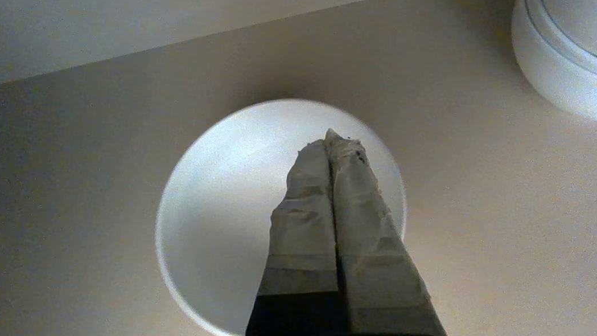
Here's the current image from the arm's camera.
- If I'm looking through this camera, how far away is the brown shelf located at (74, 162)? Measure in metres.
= 0.293
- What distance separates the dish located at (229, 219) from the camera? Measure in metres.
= 0.212
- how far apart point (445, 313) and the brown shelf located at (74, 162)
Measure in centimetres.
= 29.0
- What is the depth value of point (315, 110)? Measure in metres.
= 0.201
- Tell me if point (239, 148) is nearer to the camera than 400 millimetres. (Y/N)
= Y
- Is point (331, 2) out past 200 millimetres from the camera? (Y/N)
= Y
